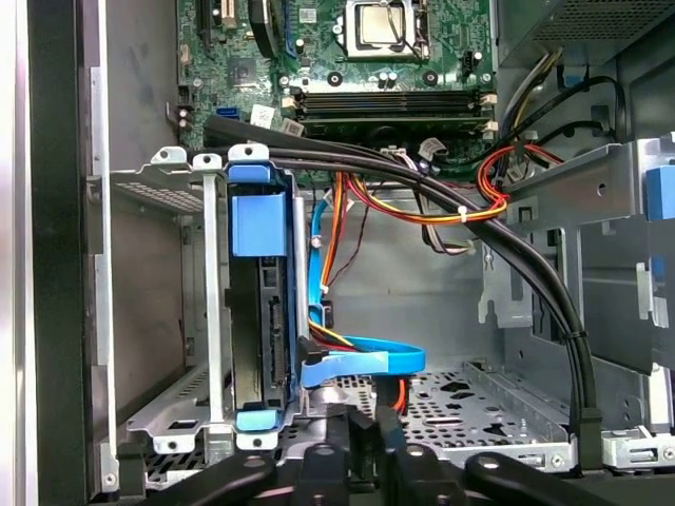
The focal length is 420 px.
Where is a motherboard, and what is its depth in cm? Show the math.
Position in the image: (375, 74)
Edge pixels: (178, 80), (494, 80)
Apparent size = 494 - 178 = 316 px
Actual size: about 24.3 cm
Depth = focal length * actual size / apparent size = 420 * 24.3 / 316 = 32.3 cm
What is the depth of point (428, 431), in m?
0.21
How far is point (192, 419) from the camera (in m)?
0.19
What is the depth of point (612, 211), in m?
0.20
